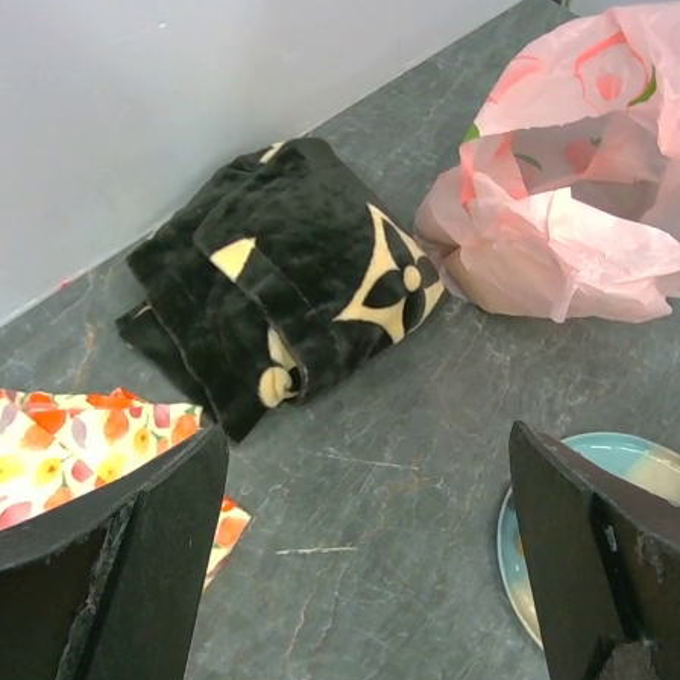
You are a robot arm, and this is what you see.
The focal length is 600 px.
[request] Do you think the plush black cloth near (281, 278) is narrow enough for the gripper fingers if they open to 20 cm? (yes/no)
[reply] No
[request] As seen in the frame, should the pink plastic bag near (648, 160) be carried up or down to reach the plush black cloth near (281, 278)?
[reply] Down
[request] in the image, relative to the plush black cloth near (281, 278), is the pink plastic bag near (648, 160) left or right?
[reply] Right
